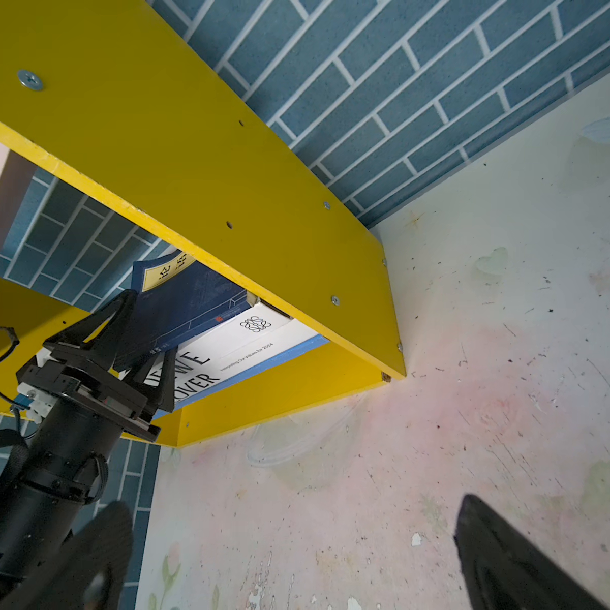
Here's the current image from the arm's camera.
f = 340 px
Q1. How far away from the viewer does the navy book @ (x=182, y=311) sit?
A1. 35.2 cm

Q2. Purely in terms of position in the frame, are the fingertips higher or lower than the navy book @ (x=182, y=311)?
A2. Lower

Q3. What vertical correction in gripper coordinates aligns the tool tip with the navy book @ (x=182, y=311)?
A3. 6.5 cm down

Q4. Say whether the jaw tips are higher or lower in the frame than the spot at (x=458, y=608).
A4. Higher

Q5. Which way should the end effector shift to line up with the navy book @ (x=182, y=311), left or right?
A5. Left

